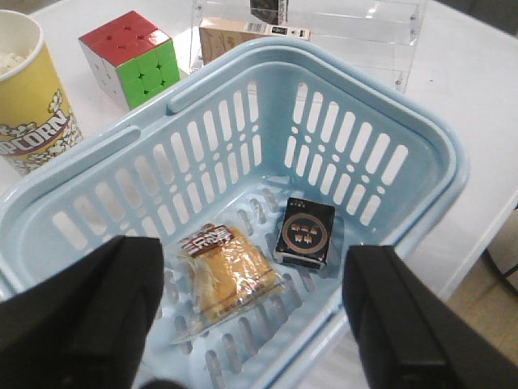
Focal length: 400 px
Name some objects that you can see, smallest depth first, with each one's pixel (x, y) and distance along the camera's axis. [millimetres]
- clear plastic snack packet: [227, 274]; 377 mm
- yellow popcorn cup: [38, 123]; 421 mm
- small black box: [304, 236]; 426 mm
- light blue plastic basket: [269, 121]; 446 mm
- rubik's cube: [132, 60]; 508 mm
- brown cardboard box: [218, 36]; 564 mm

